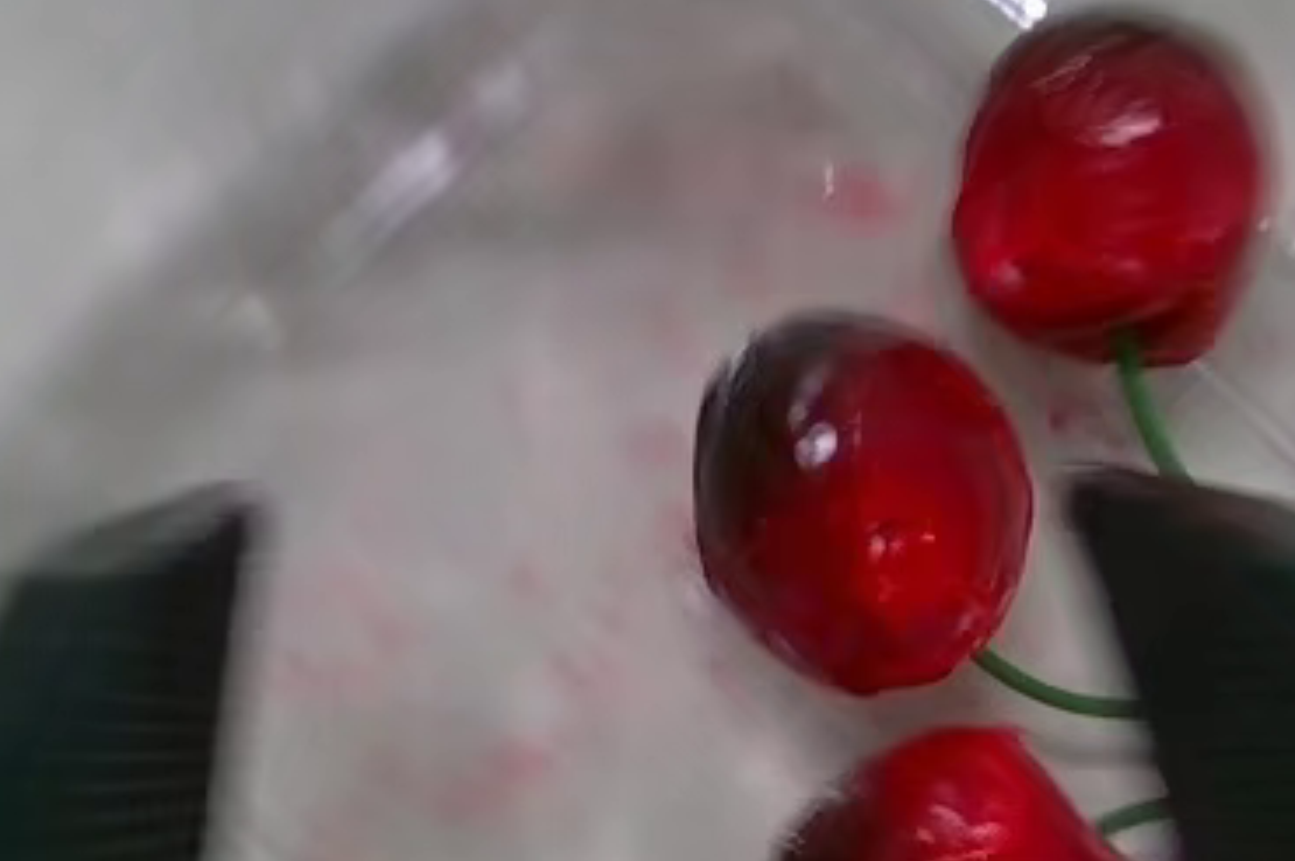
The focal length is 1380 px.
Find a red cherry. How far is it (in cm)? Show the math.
Position in the image: (866, 491)
Opposite edges: (862, 320), (862, 694)
Apparent span = 694 - 320 = 374 px
True span ~ 3.1 cm
Distance = focal length * true span / apparent span = 1380 * 3.1 / 374 = 11.4 cm
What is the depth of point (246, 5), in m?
0.137
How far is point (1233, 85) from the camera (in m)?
0.118
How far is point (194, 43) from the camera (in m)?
0.137
